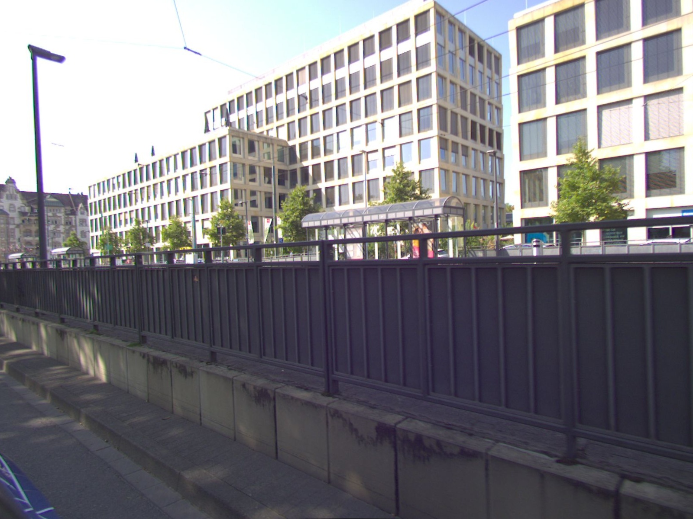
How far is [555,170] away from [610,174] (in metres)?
8.86

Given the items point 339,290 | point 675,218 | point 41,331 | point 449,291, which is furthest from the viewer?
point 675,218

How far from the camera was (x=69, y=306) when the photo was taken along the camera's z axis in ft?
20.3

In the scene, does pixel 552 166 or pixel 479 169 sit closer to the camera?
pixel 552 166

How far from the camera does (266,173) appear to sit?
6692cm

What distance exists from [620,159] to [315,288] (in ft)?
81.5

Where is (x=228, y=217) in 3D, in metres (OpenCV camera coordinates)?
(-13.77, -4.81, 50.78)

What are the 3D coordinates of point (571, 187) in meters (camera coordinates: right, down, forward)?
(13.21, -4.11, 25.15)

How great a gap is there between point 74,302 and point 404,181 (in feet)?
98.2

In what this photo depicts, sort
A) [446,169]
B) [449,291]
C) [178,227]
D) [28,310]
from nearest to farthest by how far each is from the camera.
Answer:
[28,310]
[449,291]
[446,169]
[178,227]

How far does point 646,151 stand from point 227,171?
164 feet

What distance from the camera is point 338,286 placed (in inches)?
685

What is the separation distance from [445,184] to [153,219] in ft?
174

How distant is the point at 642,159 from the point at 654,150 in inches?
33.7

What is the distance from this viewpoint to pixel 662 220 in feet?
93.1

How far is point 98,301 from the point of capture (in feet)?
17.8

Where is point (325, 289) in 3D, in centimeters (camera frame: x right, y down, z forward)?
(-85, 122, 1786)

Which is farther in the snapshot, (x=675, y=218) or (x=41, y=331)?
(x=675, y=218)

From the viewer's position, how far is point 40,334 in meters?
6.74

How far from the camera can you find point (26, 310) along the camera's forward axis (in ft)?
27.7

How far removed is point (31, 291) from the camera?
758 cm

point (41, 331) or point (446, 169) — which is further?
point (446, 169)

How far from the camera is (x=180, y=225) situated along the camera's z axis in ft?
196
